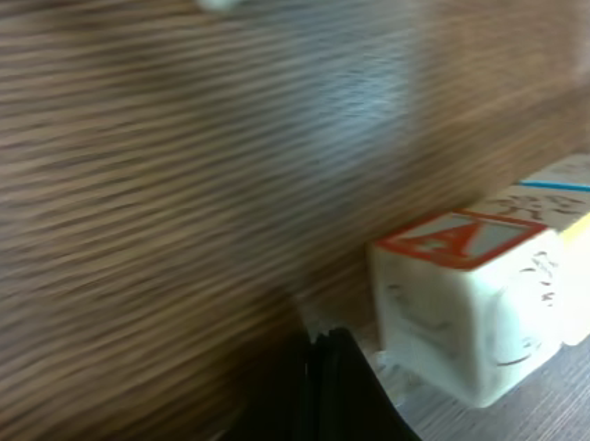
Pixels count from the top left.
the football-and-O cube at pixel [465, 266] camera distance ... 8.8 centimetres
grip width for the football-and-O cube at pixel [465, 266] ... 3.9 centimetres
